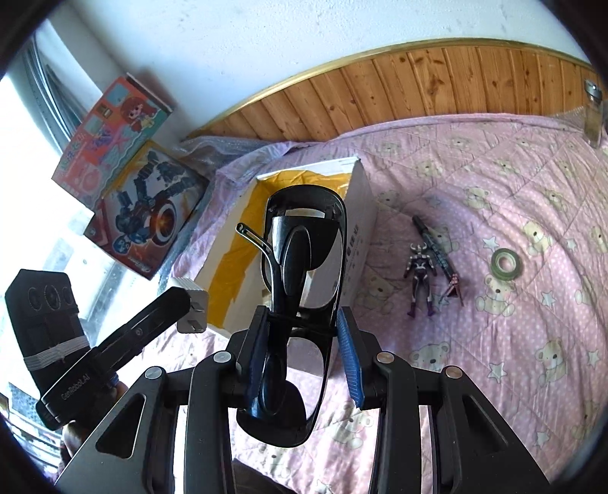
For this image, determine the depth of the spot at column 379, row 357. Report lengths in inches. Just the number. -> 3.0
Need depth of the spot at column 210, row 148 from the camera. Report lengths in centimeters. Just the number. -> 75.5
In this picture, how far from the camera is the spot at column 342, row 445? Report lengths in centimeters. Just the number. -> 21.3
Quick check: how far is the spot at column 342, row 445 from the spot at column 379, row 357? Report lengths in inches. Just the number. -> 9.6
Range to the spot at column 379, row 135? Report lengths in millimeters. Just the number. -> 558
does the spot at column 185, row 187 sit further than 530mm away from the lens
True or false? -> True
